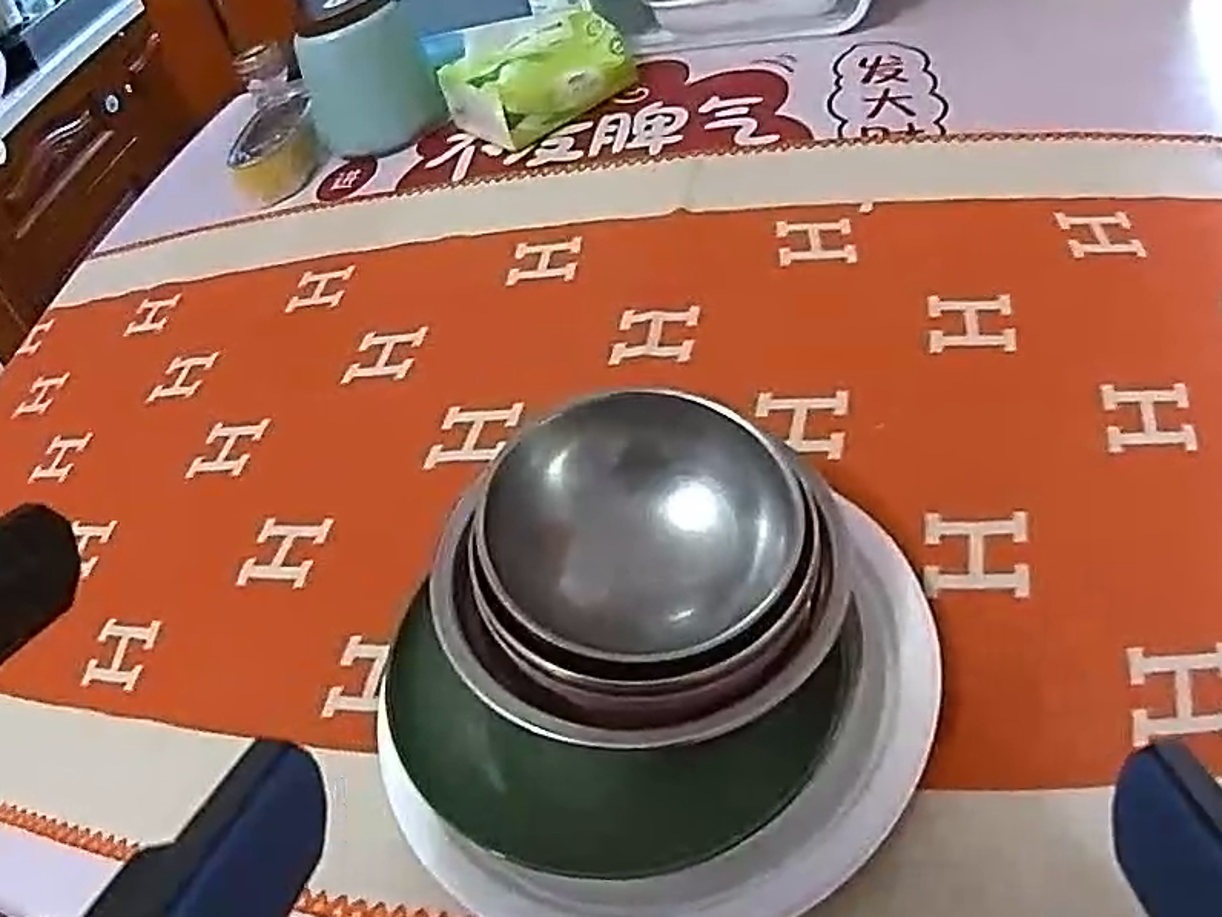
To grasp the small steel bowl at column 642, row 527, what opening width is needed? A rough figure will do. about 114 millimeters
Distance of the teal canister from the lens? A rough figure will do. about 670 millimeters
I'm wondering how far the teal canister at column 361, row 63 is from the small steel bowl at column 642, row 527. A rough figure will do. about 561 millimeters
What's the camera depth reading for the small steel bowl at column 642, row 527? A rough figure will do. about 320 millimeters
